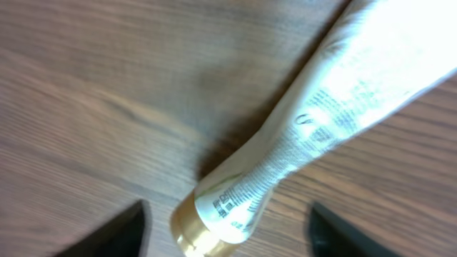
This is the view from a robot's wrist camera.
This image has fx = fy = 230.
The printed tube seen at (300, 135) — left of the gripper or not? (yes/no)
No
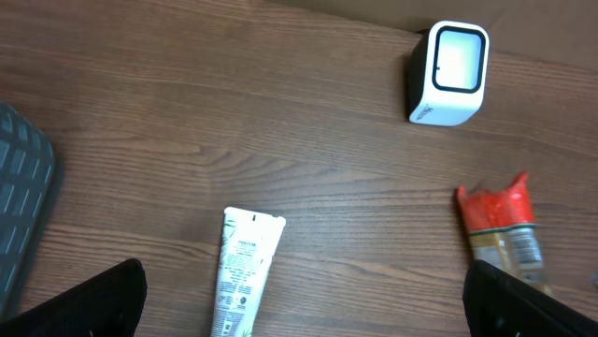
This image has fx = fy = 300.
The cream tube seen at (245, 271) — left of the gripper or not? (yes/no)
Yes
